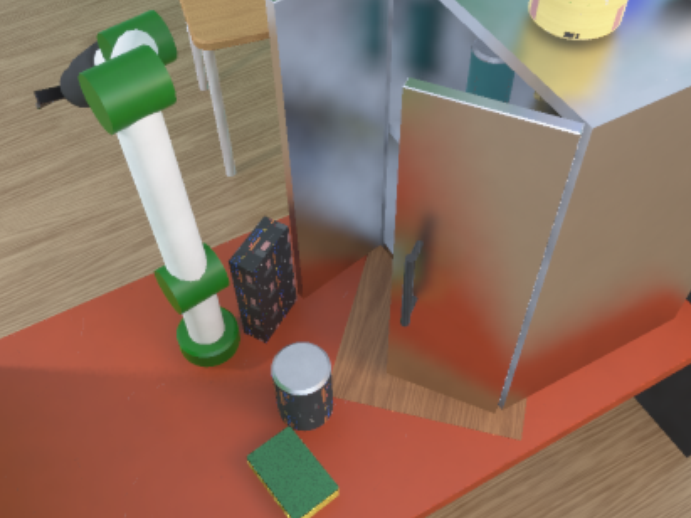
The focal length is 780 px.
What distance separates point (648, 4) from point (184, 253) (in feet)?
1.837

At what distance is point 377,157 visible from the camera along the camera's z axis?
41.27 inches

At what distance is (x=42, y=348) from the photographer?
111.2cm

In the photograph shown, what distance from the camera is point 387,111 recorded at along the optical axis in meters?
0.991

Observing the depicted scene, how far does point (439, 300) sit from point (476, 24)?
1.025 ft

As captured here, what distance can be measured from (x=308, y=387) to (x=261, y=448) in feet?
0.369

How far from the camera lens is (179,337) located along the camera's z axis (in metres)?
1.080

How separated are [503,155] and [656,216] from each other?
243 millimetres

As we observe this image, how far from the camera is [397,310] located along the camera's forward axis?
3.100 ft

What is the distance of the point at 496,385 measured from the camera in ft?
3.226

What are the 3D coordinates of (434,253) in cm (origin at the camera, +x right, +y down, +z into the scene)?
(9.4, -0.6, 83.0)

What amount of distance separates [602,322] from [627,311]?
4.5 cm

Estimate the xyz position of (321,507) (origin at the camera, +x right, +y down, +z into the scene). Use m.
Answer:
(-0.029, 0.305, 0.964)

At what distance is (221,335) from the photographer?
3.534 ft

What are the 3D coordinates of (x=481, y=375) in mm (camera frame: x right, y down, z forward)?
(170, 146, 980)

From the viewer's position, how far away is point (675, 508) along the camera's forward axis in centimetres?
160.3

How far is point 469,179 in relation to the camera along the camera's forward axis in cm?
72.4

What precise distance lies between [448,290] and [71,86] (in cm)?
55.7
